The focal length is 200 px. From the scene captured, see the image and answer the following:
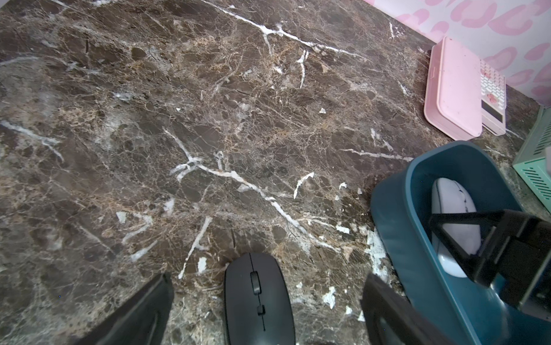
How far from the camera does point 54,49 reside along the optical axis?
194 mm

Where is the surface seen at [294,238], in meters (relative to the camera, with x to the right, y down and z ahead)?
(0.020, 0.067, 0.218)

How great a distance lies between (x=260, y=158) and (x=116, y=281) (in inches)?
6.60

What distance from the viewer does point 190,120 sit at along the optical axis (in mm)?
218

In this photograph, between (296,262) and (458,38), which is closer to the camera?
(296,262)

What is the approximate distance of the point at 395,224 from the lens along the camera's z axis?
21.4 cm

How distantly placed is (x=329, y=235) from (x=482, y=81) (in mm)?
451

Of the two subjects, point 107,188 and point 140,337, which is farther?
point 107,188

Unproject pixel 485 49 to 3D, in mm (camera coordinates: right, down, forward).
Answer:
(464, -256, 464)

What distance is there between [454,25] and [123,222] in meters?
0.662

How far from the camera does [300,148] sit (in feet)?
0.832

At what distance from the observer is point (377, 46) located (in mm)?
371

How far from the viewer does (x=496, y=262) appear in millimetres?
171

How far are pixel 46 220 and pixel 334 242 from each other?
0.269 metres

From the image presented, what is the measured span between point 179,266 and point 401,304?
6.67 inches

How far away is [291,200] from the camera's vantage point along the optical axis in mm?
229

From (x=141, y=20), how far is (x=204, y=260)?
276 mm

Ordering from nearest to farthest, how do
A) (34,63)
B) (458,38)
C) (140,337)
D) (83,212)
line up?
(140,337)
(83,212)
(34,63)
(458,38)

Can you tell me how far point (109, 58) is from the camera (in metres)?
0.209

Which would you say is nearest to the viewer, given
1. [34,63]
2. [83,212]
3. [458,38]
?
[83,212]

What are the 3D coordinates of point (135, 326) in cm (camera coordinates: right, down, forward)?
(-4.6, 4.7, 6.3)

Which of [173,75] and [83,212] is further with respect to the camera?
[173,75]

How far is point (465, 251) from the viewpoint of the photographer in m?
0.208
